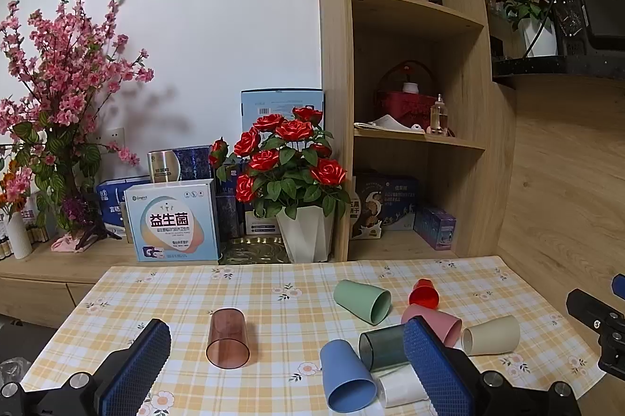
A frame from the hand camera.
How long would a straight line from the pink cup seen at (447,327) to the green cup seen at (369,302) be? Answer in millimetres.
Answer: 155 mm
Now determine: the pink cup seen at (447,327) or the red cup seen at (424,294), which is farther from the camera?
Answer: the red cup
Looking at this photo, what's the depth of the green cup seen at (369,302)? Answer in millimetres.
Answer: 511 mm
